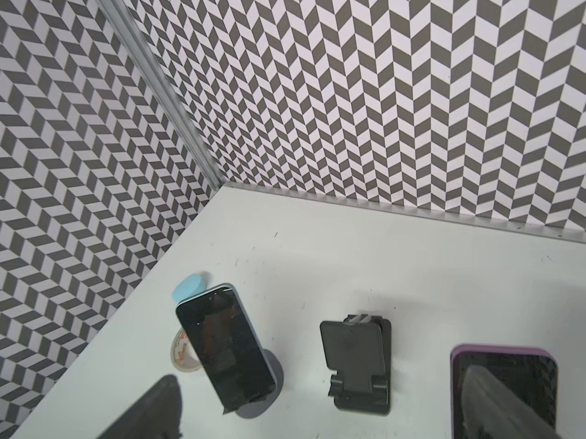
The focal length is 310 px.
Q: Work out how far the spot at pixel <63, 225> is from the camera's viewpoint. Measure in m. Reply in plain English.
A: Estimated at 0.584 metres.
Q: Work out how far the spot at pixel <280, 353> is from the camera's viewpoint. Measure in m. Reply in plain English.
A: Estimated at 0.456 metres.
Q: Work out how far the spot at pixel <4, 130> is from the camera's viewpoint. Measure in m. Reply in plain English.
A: Estimated at 0.501 metres.
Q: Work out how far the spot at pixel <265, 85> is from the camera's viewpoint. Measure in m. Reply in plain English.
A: Estimated at 0.538 metres.
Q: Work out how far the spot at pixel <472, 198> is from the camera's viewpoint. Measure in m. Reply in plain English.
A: Estimated at 0.475 metres.
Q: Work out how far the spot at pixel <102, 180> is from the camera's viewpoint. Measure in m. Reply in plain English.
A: Estimated at 0.623 metres.
